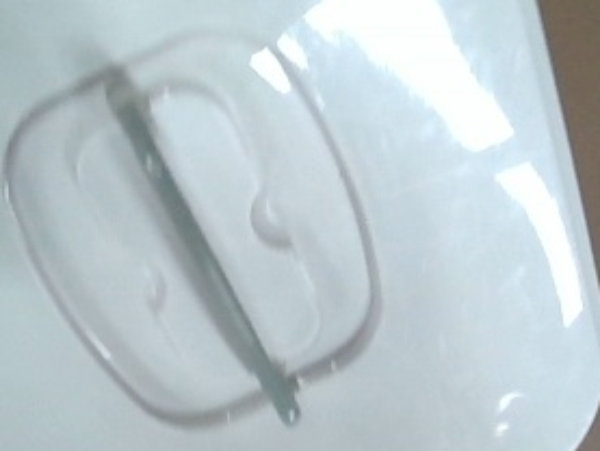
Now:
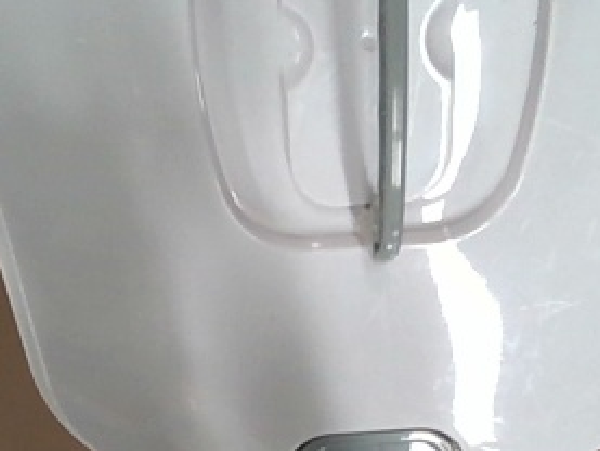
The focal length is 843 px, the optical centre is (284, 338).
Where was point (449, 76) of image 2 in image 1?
[288, 246]
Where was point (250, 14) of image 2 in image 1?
[99, 270]
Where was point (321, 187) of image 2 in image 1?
[220, 369]
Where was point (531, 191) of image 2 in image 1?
[399, 302]
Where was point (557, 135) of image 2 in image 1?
[400, 252]
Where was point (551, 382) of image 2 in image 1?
[489, 436]
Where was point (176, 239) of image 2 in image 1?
out of view
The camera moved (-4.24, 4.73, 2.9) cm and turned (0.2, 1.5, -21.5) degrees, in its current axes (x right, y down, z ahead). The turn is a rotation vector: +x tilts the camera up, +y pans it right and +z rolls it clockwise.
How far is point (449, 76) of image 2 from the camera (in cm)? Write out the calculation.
In image 1: (288, 246)
Lens distortion: small
With the camera's turn undone = (288, 246) rotated by (-0.2, -1.5, 21.5) degrees = (299, 253)
Shift in y = 253 - 76 = 177 px
Pixels from centre = 253 - 338 = -85 px
Depth = (focal length * move down - pixels from centre * move ahead) / shift = (843 * 4.73 - (-85) * 2.9) / 177 = (3987.39 - (-246.5)) / 177 = 4233.89 / 177 = 23.9 cm
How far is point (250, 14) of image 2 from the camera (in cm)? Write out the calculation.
In image 1: (99, 270)
Lens distortion: small
With the camera's turn undone = (99, 270) rotated by (-0.2, -1.5, 21.5) degrees = (114, 205)
Shift in y = 205 - 14 = 191 px
Pixels from centre = 205 - 338 = -133 px
Depth = (focal length * move down - pixels from centre * move ahead) / shift = (843 * 4.73 - (-133) * 2.9) / 191 = (3987.39 - (-385.7)) / 191 = 4373.09 / 191 = 22.9 cm
